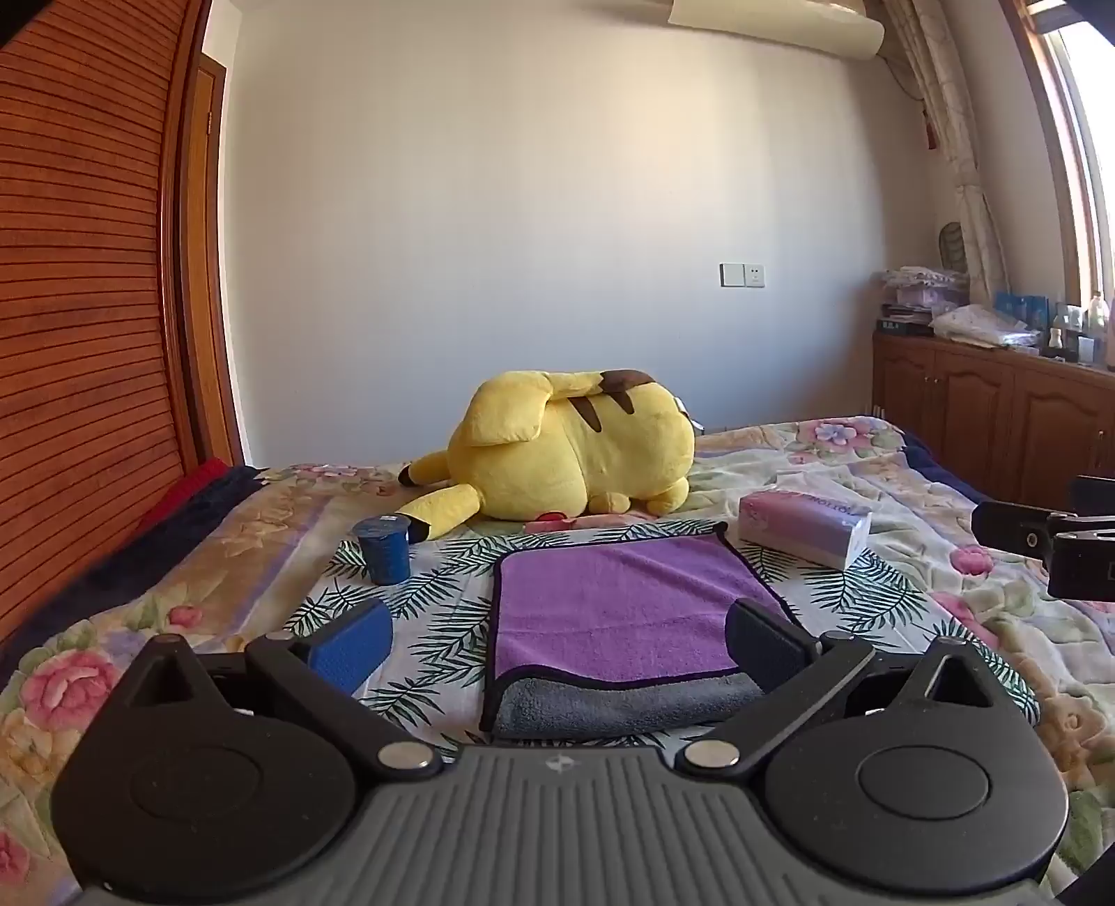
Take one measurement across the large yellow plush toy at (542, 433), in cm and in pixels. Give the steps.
Physical size ≈ 21.4 cm
Endpoints: (536, 372), (551, 512)
Apparent size = √((551 − 536)² + (512 − 372)²) = 141 px
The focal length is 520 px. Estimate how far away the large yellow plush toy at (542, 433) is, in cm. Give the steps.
Depth = focal length × physical size / apparent size = 520 × 21.4 / 141 = 78.9 cm
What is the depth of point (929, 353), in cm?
140.9
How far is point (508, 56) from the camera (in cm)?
137.3
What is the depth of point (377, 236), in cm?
156.6
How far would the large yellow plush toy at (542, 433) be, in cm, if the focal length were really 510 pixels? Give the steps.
Depth = focal length × physical size / apparent size = 510 × 21.4 / 141 = 77.4 cm
